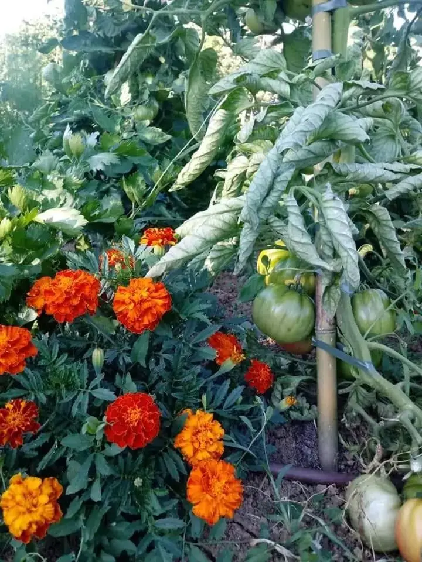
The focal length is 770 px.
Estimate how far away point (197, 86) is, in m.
0.933
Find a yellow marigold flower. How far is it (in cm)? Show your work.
Pixel: (200, 437)
Edges: (196, 463), (202, 410)
Size in the image = sqrt((202 - 196)^2 + (463 - 410)^2) = 53 px
True size ≈ 5.7 cm
Depth = focal length * true size / size in the image = 770 * 5.7 / 53 = 82.8 cm
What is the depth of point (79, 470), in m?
0.786
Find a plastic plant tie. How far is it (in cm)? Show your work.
Pixel: (344, 355)
Edges: (312, 339), (375, 370)
Size in the image = sqrt((375 - 312)^2 + (370 - 339)^2) = 70 px
True size ≈ 7.8 cm
Depth = focal length * true size / size in the image = 770 * 7.8 / 70 = 85.8 cm
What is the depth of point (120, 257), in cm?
93.1
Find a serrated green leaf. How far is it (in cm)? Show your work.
Pixel: (341, 237)
Edges: (327, 187), (355, 290)
Size in the image = sqrt((355 - 327)^2 + (290 - 187)^2) = 107 px
True size ≈ 10.3 cm
Depth = focal length * true size / size in the image = 770 * 10.3 / 107 = 74.1 cm
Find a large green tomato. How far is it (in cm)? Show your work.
Pixel: (283, 314)
Edges: (255, 298), (313, 329)
Size in the image = sqrt((313 - 255)^2 + (329 - 298)^2) = 66 px
True size ≈ 7.7 cm
Depth = focal length * true size / size in the image = 770 * 7.7 / 66 = 89.8 cm
